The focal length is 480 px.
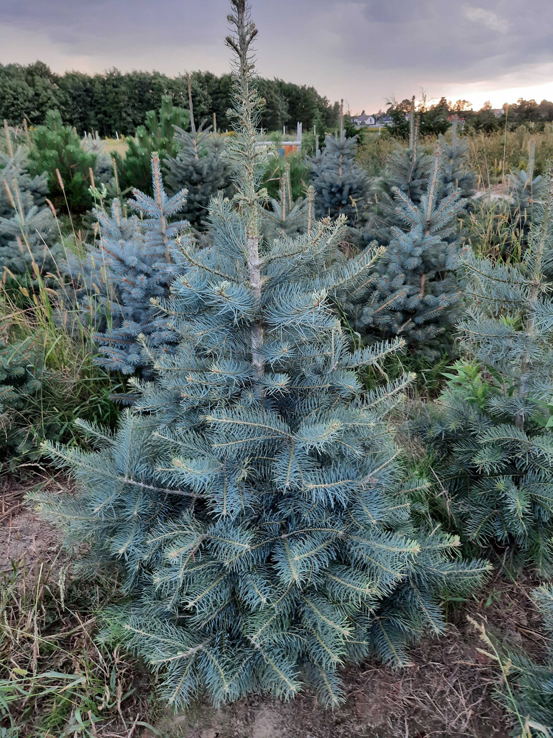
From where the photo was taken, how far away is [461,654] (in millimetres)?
1900

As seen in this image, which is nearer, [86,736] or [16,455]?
[86,736]

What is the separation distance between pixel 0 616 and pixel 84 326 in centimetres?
210

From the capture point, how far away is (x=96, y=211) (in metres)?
3.51

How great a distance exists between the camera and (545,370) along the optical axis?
7.37 feet

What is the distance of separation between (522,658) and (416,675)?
39 centimetres

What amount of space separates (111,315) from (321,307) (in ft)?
7.12

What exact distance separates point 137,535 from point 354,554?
31.5 inches

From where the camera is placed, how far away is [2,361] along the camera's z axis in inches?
109

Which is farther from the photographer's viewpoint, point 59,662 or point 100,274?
point 100,274

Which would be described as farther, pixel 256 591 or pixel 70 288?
pixel 70 288

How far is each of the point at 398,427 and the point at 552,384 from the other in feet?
2.74

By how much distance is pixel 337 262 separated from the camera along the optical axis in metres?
3.06

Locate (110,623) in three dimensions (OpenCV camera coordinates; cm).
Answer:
(-61, 93, 176)

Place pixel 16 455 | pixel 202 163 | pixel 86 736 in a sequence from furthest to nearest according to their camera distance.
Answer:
pixel 202 163 > pixel 16 455 > pixel 86 736

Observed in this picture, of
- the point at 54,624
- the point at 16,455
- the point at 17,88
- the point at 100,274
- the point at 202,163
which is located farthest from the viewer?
the point at 17,88

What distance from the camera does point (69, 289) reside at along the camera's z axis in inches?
149

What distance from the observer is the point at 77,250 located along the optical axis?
412 cm

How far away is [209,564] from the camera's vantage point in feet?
5.47

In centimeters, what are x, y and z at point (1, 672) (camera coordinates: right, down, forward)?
(-102, 113, 177)

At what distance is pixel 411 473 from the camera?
2119 mm

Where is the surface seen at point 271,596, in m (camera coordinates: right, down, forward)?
(-0.02, 0.77, 1.62)

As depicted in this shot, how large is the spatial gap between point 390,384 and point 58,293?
2.78m
